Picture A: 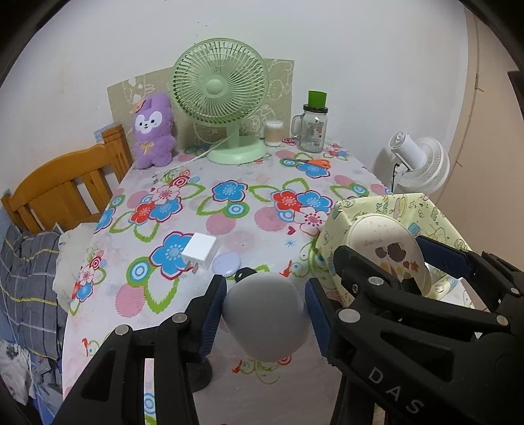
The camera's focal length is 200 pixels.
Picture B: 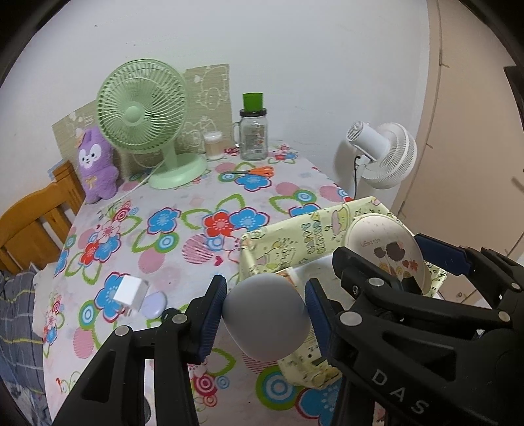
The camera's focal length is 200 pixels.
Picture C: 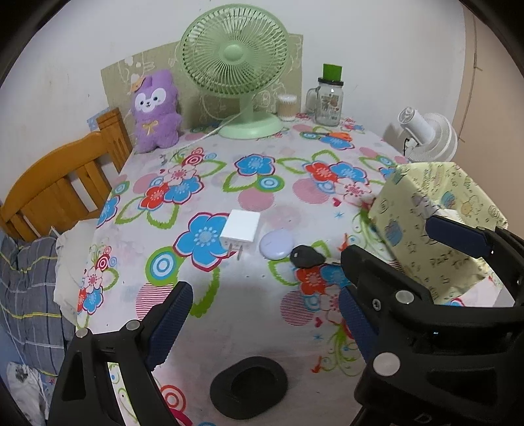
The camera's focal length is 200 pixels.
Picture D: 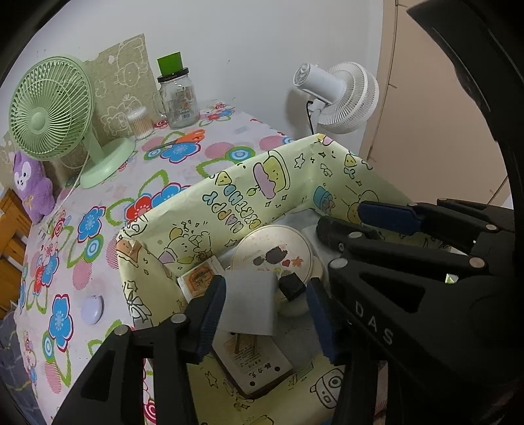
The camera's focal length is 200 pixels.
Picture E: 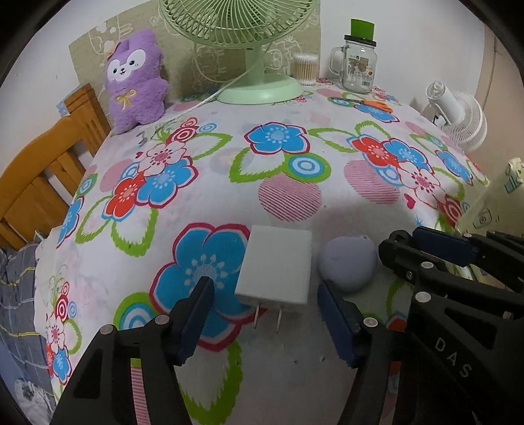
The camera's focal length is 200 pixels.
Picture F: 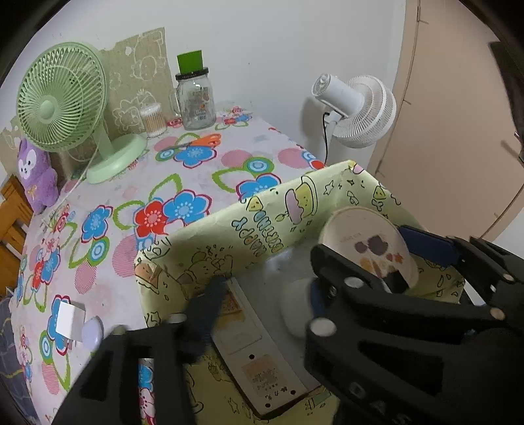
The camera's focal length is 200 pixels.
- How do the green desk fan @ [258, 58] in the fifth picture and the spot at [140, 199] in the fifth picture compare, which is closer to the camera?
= spot at [140, 199] in the fifth picture
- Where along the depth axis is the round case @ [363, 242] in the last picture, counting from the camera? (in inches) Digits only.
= 4.8
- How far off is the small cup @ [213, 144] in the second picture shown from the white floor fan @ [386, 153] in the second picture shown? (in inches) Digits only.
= 23.7
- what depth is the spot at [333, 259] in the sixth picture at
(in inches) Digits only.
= 3.7
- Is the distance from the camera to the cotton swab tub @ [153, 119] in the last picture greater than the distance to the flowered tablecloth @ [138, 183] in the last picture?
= yep
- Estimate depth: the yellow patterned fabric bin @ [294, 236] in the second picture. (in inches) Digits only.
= 8.9
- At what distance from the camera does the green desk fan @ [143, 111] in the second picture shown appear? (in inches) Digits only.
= 11.0
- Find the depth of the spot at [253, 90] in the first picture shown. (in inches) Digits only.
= 13.6
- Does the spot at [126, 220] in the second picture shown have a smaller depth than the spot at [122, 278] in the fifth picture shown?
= nope
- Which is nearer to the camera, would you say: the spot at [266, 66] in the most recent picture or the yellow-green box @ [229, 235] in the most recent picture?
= yellow-green box @ [229, 235] in the most recent picture
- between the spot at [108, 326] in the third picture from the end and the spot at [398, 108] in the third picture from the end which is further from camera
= spot at [398, 108] in the third picture from the end
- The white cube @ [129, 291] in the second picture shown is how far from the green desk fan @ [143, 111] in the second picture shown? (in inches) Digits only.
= 12.3
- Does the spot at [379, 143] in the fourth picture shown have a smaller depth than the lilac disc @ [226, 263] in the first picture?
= nope
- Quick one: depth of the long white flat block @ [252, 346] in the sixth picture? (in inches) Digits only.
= 5.5
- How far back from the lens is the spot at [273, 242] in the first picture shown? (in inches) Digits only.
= 12.4
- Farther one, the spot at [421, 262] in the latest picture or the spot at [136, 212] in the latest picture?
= spot at [136, 212] in the latest picture
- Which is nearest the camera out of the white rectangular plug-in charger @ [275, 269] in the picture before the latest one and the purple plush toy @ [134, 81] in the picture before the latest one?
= white rectangular plug-in charger
